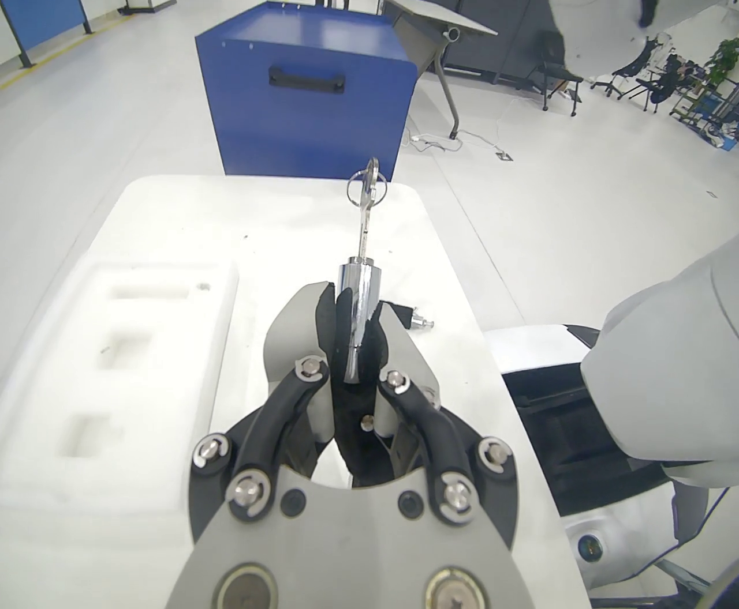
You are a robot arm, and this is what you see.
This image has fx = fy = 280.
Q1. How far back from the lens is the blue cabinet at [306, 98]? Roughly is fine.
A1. 0.5 m

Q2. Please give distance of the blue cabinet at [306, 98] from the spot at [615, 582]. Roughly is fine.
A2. 1.1 m

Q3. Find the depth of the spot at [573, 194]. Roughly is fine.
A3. 2.1 m

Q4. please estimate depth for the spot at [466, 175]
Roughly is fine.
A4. 2.0 m

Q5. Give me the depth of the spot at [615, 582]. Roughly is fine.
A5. 0.4 m

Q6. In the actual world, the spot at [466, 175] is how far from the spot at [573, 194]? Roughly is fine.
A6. 0.9 m

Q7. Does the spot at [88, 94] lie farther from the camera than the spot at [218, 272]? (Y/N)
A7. Y

